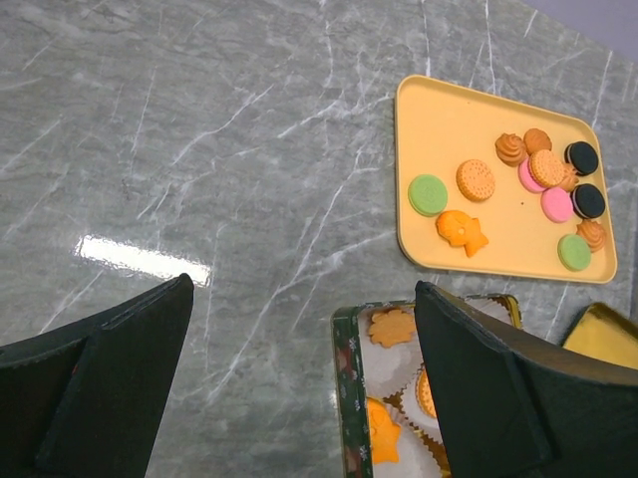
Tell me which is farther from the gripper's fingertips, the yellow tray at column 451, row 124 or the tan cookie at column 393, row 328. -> The yellow tray
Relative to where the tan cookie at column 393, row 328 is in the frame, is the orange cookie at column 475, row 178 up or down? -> Up
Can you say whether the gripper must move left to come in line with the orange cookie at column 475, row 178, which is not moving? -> No
